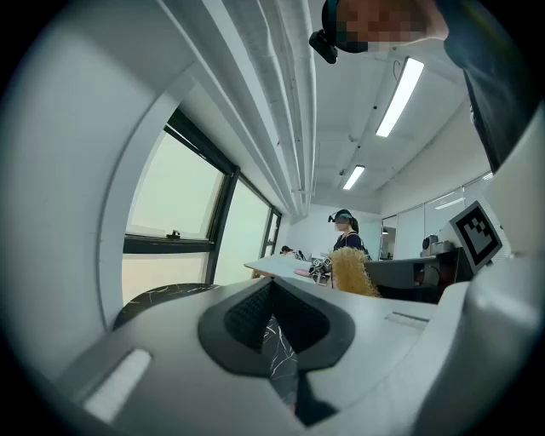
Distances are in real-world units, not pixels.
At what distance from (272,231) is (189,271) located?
2565 mm

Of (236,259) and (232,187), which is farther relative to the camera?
(236,259)

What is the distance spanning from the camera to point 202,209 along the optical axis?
113.0 centimetres

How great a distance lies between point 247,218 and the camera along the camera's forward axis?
6.682 feet

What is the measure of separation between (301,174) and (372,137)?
195.2 cm

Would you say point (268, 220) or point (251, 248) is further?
point (268, 220)

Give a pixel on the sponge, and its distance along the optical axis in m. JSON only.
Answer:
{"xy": [351, 273], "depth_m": 0.138}

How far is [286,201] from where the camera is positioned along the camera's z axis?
9.463ft

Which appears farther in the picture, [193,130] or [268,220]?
[268,220]

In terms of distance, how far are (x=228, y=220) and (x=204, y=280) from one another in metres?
0.748

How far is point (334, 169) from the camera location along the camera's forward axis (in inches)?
141.43

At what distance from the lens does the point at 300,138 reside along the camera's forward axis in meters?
1.154

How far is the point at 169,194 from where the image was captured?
0.790 meters

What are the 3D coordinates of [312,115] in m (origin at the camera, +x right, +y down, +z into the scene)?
(0.296, -0.745, 0.786)

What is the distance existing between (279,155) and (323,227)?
335.5cm

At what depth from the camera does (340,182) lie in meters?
4.227

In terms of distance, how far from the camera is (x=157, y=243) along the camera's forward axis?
2.227 feet

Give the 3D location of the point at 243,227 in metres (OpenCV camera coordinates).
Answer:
(-0.435, 0.187, 1.956)
